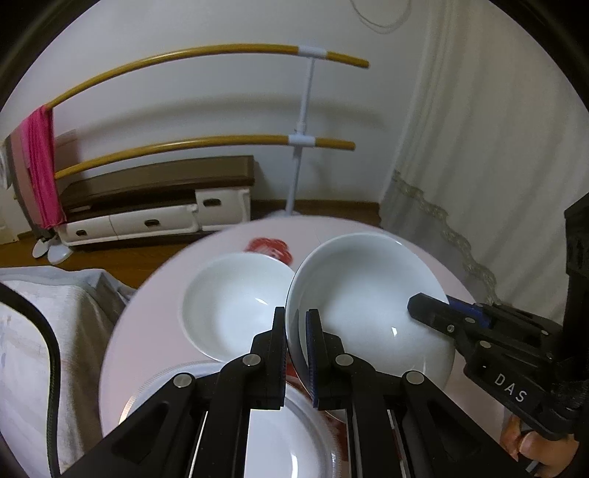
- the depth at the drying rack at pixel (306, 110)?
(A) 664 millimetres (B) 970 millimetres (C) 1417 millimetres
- (B)
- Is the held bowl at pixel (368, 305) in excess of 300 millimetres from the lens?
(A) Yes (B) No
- (B)
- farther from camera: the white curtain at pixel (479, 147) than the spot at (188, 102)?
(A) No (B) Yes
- (A)
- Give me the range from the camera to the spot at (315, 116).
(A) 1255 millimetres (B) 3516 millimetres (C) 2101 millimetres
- (A)
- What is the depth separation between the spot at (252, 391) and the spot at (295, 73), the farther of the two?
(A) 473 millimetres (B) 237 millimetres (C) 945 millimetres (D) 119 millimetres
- (C)
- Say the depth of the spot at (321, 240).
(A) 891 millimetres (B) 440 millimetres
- (B)
